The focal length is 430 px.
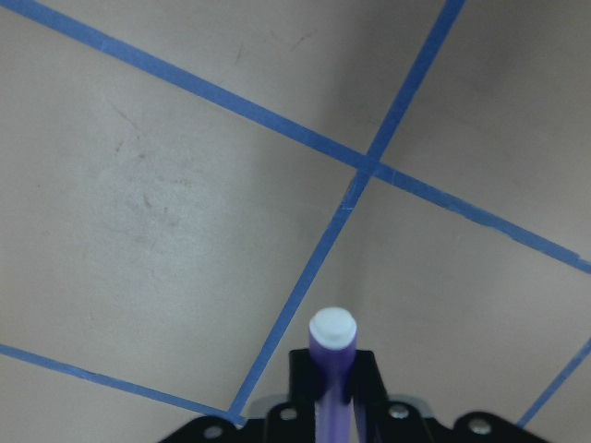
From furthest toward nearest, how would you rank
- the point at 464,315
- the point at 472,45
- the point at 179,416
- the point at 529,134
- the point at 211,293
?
the point at 179,416 → the point at 464,315 → the point at 211,293 → the point at 529,134 → the point at 472,45

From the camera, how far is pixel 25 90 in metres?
0.247

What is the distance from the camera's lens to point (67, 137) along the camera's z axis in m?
0.259

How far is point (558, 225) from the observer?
302 millimetres

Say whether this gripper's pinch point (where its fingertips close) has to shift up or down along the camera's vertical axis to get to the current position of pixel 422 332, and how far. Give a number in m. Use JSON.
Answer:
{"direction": "down", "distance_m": 0.028}

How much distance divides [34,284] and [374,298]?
0.242 metres

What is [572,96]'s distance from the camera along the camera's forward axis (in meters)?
0.266

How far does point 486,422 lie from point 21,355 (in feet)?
1.111

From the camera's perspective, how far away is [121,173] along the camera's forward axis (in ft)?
0.886

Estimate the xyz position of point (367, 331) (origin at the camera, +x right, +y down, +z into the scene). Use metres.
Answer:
(0.053, 0.084, 0.331)

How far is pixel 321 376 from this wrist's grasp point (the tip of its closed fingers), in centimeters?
2.1

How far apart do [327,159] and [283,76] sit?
0.188 feet

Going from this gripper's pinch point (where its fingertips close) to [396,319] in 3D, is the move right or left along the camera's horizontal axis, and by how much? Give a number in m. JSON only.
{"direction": "right", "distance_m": 0.063}

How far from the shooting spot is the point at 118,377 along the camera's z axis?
0.335m

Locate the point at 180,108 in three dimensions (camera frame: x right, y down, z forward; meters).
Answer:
(-0.070, -0.069, 0.256)

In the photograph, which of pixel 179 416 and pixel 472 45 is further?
pixel 179 416

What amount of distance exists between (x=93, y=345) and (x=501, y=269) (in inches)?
12.17

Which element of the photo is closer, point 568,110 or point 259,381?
point 568,110

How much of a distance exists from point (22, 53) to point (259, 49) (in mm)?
132

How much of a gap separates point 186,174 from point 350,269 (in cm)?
13.0

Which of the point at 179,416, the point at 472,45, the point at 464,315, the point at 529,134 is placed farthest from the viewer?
the point at 179,416

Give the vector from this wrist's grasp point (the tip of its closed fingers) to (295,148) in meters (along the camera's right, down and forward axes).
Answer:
(-0.014, -0.105, 0.110)

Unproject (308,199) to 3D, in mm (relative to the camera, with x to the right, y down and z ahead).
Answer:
(7, -16, 284)

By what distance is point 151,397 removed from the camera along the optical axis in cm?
34.5

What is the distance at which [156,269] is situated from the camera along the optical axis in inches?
11.77

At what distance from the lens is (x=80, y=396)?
13.44 inches
